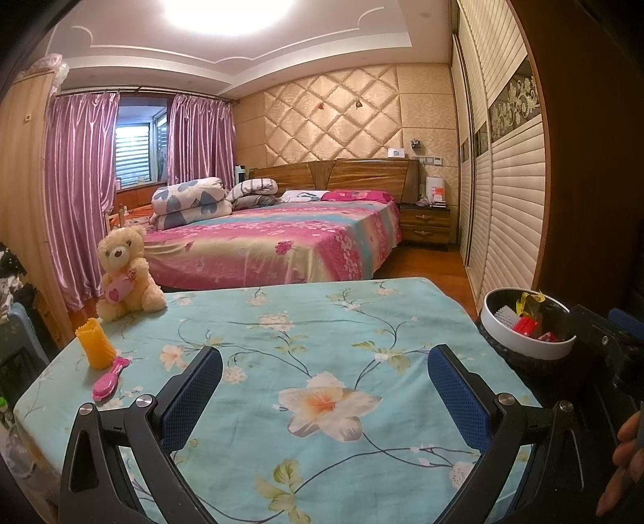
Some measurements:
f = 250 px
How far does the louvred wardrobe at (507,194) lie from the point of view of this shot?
80.9 centimeters
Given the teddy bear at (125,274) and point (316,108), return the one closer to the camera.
the teddy bear at (125,274)
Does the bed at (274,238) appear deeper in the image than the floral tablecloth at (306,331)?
yes
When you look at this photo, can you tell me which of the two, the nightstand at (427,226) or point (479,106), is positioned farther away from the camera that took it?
the nightstand at (427,226)
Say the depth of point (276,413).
24.1 centimeters
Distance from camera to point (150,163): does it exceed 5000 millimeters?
no
